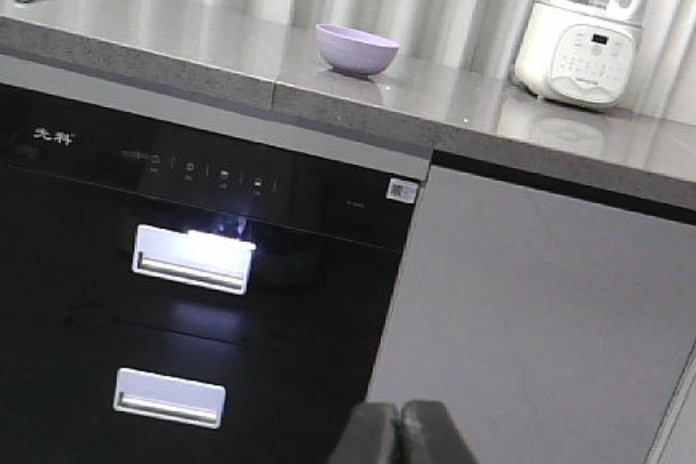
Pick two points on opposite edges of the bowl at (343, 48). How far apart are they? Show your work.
Real span ≈ 11.8 cm
Edge pixels: (317, 42), (391, 61)
Span in the image = √((391 - 317)² + (61 - 42)²) = 76 px
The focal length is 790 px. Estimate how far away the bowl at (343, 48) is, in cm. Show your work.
Depth = focal length · real span / span in the image = 790 · 11.8 / 76 = 122.7 cm
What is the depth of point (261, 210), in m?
1.15
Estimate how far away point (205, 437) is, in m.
1.30
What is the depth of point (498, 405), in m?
1.28
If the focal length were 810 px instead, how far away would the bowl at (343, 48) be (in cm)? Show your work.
Depth = focal length · real span / span in the image = 810 · 11.8 / 76 = 125.8 cm
